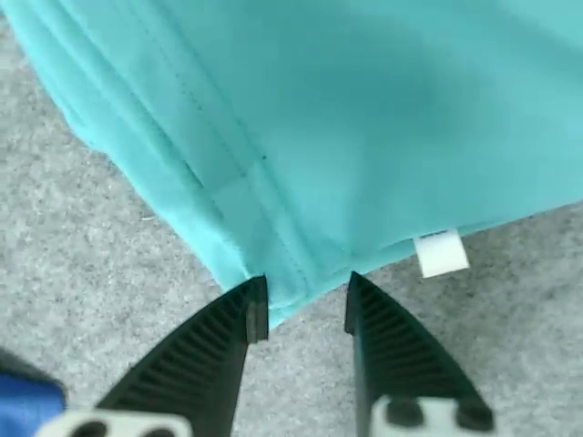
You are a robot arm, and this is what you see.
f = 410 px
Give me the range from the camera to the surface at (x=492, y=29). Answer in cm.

13.1 centimetres.

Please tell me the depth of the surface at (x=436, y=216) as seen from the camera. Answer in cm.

15.8 centimetres.

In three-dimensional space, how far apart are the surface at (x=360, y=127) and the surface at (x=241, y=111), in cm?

4.2 centimetres.

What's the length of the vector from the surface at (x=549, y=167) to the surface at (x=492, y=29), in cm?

5.4 centimetres.

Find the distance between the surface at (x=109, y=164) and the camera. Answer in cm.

14.9 centimetres.

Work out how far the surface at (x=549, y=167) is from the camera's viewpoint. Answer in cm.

14.9 centimetres.

